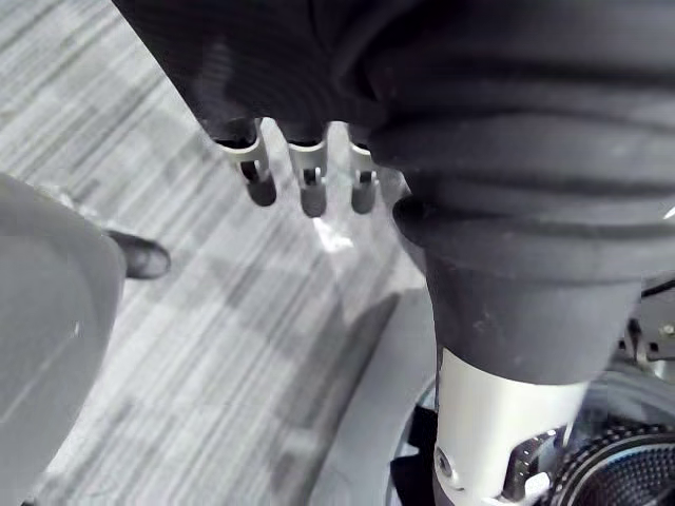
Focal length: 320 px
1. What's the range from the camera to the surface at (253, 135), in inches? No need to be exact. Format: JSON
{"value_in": 5}
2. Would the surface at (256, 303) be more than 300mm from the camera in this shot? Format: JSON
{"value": true}
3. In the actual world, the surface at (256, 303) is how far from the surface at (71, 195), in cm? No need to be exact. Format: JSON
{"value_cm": 33}
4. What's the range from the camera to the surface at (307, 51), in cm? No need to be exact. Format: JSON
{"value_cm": 6}
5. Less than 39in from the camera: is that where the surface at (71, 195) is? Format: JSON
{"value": true}
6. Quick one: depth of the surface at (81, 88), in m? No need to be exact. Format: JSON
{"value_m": 0.50}
